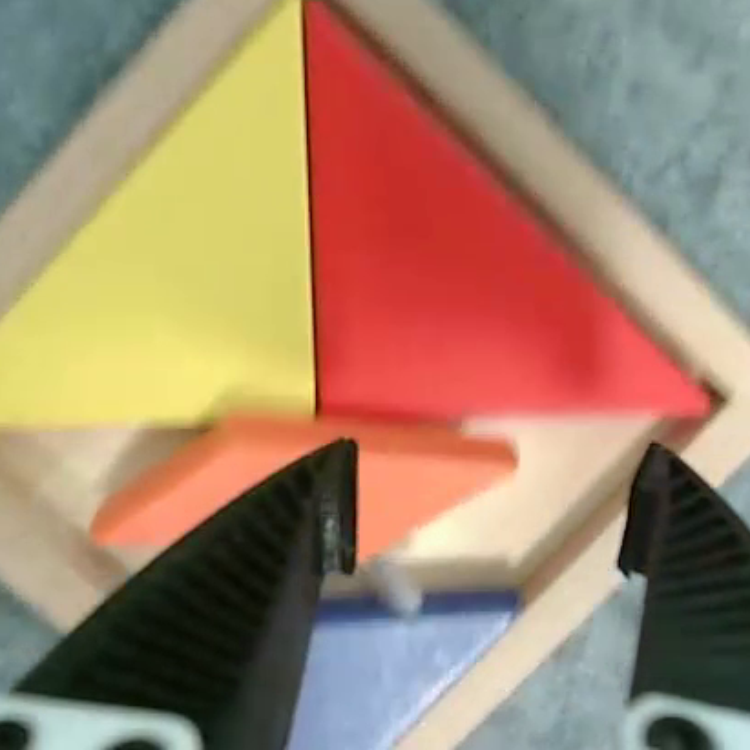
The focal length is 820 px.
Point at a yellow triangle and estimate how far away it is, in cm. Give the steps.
Location: (166, 316)
Opposite edges: (102, 204), (313, 391)
Size in pixels = sqrt((313 - 102)^2 + (391 - 204)^2) = 282 px
Real size ≈ 4.6 cm
Distance from the camera = focal length * real size / size in pixels = 820 * 4.6 / 282 = 13.4 cm
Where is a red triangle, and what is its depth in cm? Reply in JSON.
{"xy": [455, 312], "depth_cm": 14.0}
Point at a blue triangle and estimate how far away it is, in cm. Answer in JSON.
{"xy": [382, 666], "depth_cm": 14.8}
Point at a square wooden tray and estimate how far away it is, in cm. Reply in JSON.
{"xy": [13, 499], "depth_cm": 14.5}
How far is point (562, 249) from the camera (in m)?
0.141
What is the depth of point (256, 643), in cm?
8.6
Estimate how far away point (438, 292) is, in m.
0.139
